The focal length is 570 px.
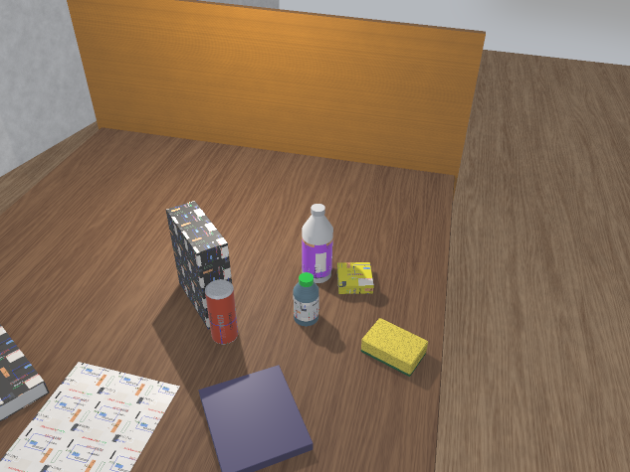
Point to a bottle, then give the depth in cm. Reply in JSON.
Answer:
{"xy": [317, 244], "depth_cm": 122.3}

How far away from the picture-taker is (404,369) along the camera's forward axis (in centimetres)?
108.2

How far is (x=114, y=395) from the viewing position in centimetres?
105.4

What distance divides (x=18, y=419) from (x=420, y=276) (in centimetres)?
84.6

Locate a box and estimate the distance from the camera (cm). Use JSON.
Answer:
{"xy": [354, 277], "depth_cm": 127.0}

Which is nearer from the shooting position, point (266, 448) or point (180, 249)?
point (266, 448)

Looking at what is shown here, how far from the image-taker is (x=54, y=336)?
1.17 meters

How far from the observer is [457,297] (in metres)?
2.48

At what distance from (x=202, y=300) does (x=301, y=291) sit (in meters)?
0.20

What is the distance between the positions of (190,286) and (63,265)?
34.7 cm

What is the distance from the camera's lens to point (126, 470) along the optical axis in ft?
3.09

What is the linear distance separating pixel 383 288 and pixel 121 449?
618 millimetres

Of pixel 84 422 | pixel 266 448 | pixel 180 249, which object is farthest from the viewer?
pixel 180 249

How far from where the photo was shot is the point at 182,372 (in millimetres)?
1096

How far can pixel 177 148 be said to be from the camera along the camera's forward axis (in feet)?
5.79

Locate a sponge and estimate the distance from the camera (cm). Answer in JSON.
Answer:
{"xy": [394, 347], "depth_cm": 109.7}

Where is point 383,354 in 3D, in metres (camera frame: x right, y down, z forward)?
(0.134, 0.230, 1.096)

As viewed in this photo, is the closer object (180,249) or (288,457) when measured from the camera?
(288,457)

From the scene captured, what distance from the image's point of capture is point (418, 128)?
1.60 metres

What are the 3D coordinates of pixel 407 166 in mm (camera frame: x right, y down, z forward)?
(278, -209, 1687)
